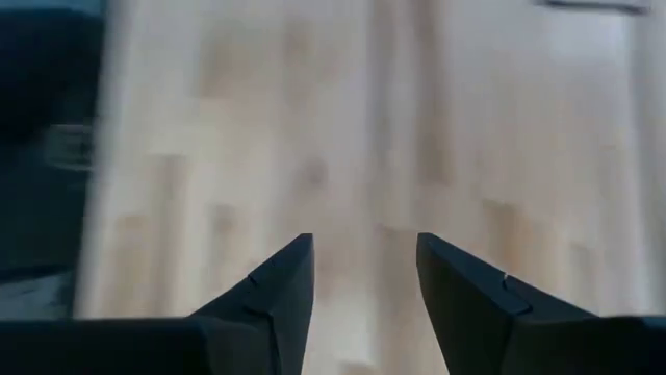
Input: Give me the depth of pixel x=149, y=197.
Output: 38.0 cm
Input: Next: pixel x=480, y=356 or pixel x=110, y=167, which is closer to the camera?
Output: pixel x=480, y=356
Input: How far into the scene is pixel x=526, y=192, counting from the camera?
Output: 38.0 cm
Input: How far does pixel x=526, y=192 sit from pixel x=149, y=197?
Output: 42.6 cm
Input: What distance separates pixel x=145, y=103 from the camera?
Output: 39.5 cm
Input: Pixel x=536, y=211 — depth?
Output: 37.7 cm
